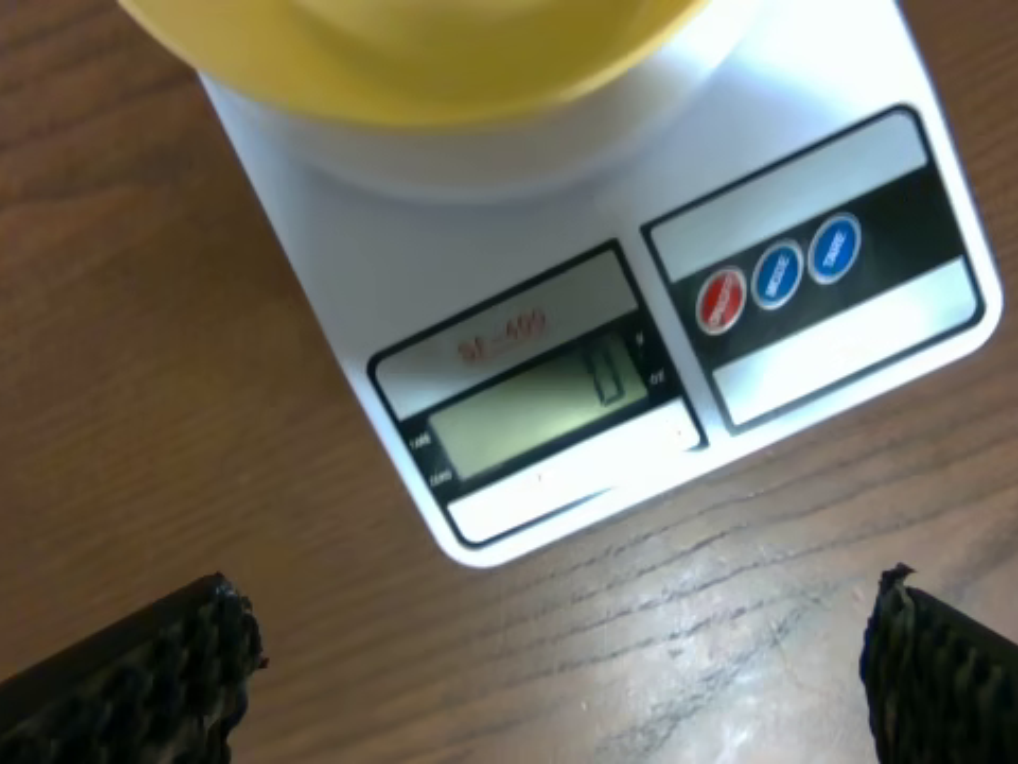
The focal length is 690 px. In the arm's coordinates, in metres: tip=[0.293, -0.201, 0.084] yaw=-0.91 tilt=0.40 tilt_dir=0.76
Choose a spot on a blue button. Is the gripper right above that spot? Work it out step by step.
Blue button: at (836, 247)
Spot straight below the gripper: (574, 500)
Gap right in the image ≈ 0.061 m
Gap up in the image ≈ 0.062 m
Image right, in the arm's axes = (cos(yaw), sin(yaw)) = (cos(-0.91), sin(-0.91)) = (0.614, -0.790)
Image up, in the arm's axes = (-sin(yaw), cos(yaw)) = (0.790, 0.614)
Move = gap right · image right + gap up · image up = 0.061 · (0.614, -0.790) + 0.062 · (0.790, 0.614) = (0.086, -0.010) m
New position = tip + move = (0.293, -0.201) + (0.086, -0.010) = (0.379, -0.211) m
Distance to move = √(0.086² + (-0.010)²) = 0.087 m
Lined up (within 0.02 m)? 0.087 ≥ 0.02, so no
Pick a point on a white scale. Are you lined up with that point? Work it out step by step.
White scale: at (594, 332)
Spot straight below the gripper: (574, 500)
Gap right in the image ≈ 0.005 m
Gap up in the image ≈ 0.042 m
Image right, in the arm's axes = (cos(yaw), sin(yaw)) = (cos(-0.91), sin(-0.91)) = (0.614, -0.790)
Image up, in the arm's axes = (-sin(yaw), cos(yaw)) = (0.790, 0.614)
Move = gap right · image right + gap up · image up = 0.005 · (0.614, -0.790) + 0.042 · (0.790, 0.614) = (0.036, 0.022) m
New position = tip + move = (0.293, -0.201) + (0.036, 0.022) = (0.329, -0.179) m
Distance to move = √(0.036² + 0.022²) = 0.042 m
Lined up (within 0.02 m)? 0.042 ≥ 0.02, so no
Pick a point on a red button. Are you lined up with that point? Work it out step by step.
Red button: at (722, 289)
Spot straight below the gripper: (574, 500)
Gap right in the image ≈ 0.034 m
Gap up in the image ≈ 0.052 m
Image right, in the arm's axes = (cos(yaw), sin(yaw)) = (cos(-0.91), sin(-0.91)) = (0.614, -0.790)
Image up, in the arm's axes = (-sin(yaw), cos(yaw)) = (0.790, 0.614)
Move = gap right · image right + gap up · image up = 0.034 · (0.614, -0.790) + 0.052 · (0.790, 0.614) = (0.062, 0.005) m
New position = tip + move = (0.293, -0.201) + (0.062, 0.005) = (0.355, -0.196) m
Distance to move = √(0.062² + 0.005²) = 0.062 m
Lined up (within 0.02 m)? 0.062 ≥ 0.02, so no
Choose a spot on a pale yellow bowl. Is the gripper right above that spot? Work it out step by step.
Pale yellow bowl: at (420, 64)
Spot straight below the gripper: (574, 500)
Gap right in the image ≈ -0.031 m
Gap up in the image ≈ 0.095 m
Image right, in the arm's axes = (cos(yaw), sin(yaw)) = (cos(-0.91), sin(-0.91)) = (0.614, -0.790)
Image up, in the arm's axes = (-sin(yaw), cos(yaw)) = (0.790, 0.614)
Move = gap right · image right + gap up · image up = -0.031 · (0.614, -0.790) + 0.095 · (0.790, 0.614) = (0.056, 0.083) m
New position = tip + move = (0.293, -0.201) + (0.056, 0.083) = (0.349, -0.118) m
Distance to move = √(0.056² + 0.083²) = 0.100 m
Lined up (within 0.02 m)? 0.100 ≥ 0.02, so no
